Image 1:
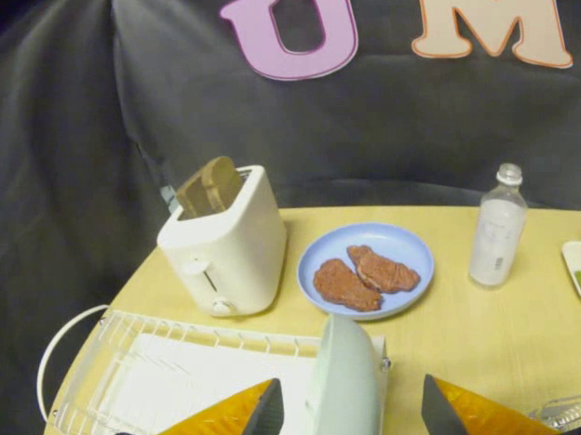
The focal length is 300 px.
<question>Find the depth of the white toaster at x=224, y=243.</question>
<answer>361mm</answer>
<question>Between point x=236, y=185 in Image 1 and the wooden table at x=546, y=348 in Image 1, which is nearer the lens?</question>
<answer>the wooden table at x=546, y=348 in Image 1</answer>
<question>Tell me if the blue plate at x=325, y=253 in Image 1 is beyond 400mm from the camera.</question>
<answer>yes</answer>
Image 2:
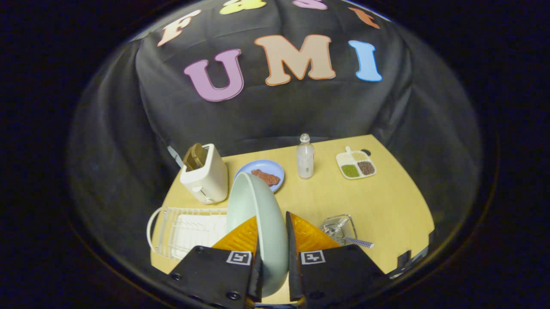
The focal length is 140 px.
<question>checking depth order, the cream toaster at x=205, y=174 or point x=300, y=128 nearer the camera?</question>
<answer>the cream toaster at x=205, y=174</answer>
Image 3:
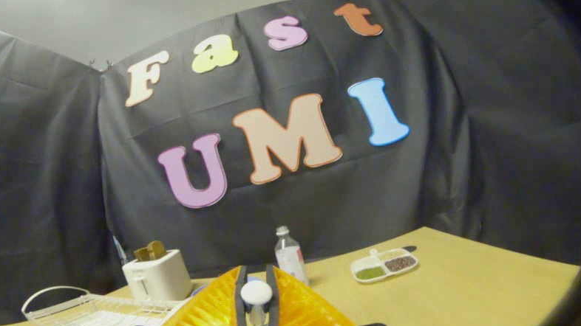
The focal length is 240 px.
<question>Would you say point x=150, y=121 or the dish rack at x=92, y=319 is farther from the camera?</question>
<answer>point x=150, y=121</answer>
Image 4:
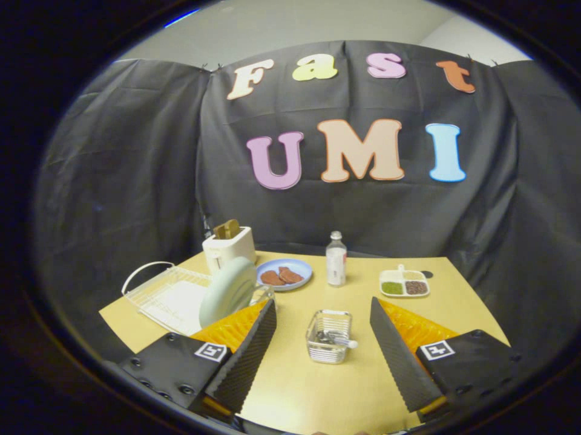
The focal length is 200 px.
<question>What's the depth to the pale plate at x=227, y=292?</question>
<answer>292mm</answer>
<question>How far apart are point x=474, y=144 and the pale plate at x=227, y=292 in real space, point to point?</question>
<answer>1011mm</answer>
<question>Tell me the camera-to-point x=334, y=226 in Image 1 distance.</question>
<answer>585mm</answer>
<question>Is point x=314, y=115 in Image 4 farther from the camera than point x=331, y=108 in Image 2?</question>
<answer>yes</answer>
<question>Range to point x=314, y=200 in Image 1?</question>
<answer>818mm</answer>
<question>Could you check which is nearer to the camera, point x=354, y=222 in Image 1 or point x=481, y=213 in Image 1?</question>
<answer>point x=481, y=213 in Image 1</answer>
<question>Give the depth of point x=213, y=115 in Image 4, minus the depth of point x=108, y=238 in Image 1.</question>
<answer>202mm</answer>
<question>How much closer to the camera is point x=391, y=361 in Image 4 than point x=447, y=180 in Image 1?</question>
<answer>570mm</answer>
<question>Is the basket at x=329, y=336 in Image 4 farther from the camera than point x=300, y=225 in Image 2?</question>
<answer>yes</answer>
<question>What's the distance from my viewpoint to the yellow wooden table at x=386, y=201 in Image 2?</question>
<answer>369mm</answer>
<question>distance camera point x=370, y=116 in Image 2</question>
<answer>630mm</answer>
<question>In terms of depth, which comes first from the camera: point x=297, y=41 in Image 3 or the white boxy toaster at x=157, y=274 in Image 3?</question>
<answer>the white boxy toaster at x=157, y=274 in Image 3</answer>
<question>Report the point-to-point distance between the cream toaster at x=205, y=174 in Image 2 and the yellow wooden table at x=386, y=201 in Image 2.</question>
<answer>630mm</answer>
